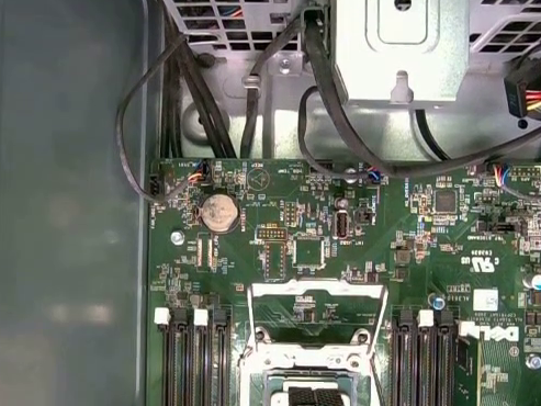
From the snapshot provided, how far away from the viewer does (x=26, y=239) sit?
135 mm

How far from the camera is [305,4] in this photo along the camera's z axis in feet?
0.648

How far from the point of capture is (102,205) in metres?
0.190

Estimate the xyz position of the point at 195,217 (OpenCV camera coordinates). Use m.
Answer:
(-0.041, 0.008, 0.240)

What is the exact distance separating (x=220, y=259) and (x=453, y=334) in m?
0.130

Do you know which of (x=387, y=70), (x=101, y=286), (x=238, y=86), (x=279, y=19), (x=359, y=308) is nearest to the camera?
(x=387, y=70)

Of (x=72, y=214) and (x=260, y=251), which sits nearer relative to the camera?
(x=72, y=214)

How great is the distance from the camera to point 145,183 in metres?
0.238

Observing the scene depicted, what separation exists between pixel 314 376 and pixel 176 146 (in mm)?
151

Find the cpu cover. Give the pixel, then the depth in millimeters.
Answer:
(315, 285), 235 millimeters

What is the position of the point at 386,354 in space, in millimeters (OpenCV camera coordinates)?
(63, 82, 230)

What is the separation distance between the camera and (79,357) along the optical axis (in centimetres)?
16.9

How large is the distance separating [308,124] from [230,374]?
148mm

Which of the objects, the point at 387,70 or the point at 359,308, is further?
the point at 359,308

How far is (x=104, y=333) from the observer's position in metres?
0.193

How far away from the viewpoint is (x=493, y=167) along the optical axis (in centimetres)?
22.0

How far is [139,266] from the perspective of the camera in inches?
9.23

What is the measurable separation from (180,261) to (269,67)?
122 millimetres
